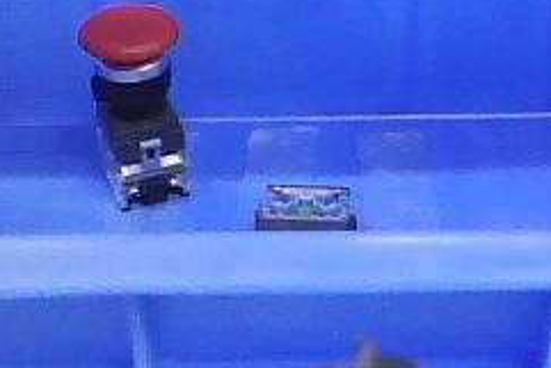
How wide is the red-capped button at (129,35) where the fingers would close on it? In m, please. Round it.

Best guess: 0.04 m.

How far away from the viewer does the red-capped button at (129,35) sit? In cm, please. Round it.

Looks like 41 cm.

